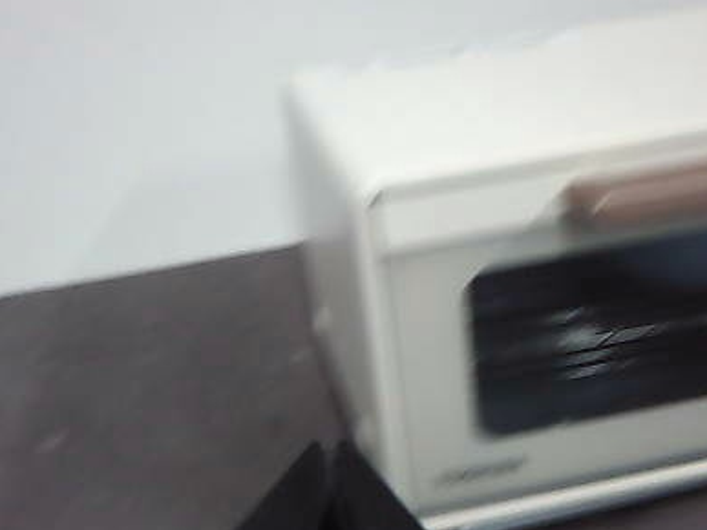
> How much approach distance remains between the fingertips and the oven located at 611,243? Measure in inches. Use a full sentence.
Moving straight along its axis, the tool tip reaches the level of the oven located at 611,243 after 8.5 in.
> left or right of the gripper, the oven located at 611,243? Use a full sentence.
Aligning the TCP with the oven located at 611,243 requires a shift to the right.
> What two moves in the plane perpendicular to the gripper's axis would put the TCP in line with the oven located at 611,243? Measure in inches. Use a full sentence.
The sideways and vertical offset from the gripper's axis to the oven located at 611,243 is 4.4 in right and 1.6 in down.
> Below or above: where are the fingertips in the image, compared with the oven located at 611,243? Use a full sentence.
The fingertips appear below the oven located at 611,243 in the image.
